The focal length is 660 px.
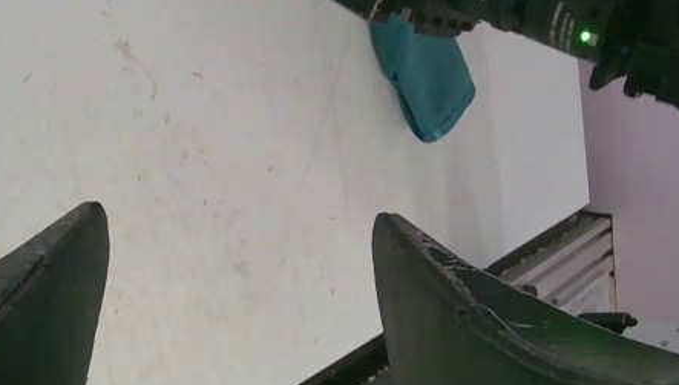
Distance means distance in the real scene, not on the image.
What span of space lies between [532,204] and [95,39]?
54.0 centimetres

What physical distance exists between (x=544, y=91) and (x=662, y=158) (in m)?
0.19

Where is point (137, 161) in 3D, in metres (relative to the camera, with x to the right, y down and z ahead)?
(-0.125, -0.019, 0.393)

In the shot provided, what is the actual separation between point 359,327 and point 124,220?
0.795 ft

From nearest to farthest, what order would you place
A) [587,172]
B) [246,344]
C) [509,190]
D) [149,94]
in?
[149,94] < [246,344] < [509,190] < [587,172]

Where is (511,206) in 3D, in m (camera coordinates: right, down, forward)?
(0.177, 0.013, 0.730)

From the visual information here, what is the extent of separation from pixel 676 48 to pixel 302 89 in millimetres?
242

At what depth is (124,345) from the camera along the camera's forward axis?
0.40 metres

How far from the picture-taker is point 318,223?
0.52 metres

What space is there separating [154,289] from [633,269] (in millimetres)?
702

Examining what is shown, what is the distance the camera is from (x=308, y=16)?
49.2cm

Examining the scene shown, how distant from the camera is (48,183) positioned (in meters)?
0.35

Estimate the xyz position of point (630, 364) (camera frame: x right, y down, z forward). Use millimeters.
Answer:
(28, 17, 71)

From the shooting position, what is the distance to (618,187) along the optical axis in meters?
0.89

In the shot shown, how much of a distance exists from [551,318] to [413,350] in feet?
0.10

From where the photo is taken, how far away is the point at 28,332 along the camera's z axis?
92 millimetres

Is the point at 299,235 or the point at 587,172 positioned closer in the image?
the point at 299,235

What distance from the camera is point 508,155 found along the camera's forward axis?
718 millimetres

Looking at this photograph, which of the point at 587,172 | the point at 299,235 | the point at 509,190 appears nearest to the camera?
the point at 299,235

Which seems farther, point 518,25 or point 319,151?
point 319,151

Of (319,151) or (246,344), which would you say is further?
(319,151)

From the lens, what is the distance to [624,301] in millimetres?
933

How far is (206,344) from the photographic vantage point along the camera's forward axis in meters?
0.44
